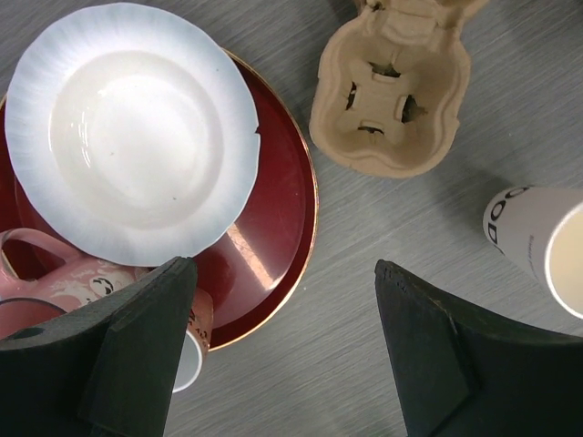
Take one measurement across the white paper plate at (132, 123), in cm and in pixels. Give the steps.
Physical size ~ 20.7 cm
Opposite edges: (6, 134), (258, 134)
Size in pixels = 258 - 6 = 252 px
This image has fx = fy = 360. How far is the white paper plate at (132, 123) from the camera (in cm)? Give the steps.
Depth = focal length * physical size / size in pixels = 360 * 20.7 / 252 = 29.6 cm
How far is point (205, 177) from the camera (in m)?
0.32
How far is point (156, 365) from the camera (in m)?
0.10
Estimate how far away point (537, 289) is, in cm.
35.9
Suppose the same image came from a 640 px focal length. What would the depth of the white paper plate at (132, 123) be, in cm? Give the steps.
Depth = focal length * physical size / size in pixels = 640 * 20.7 / 252 = 52.6 cm
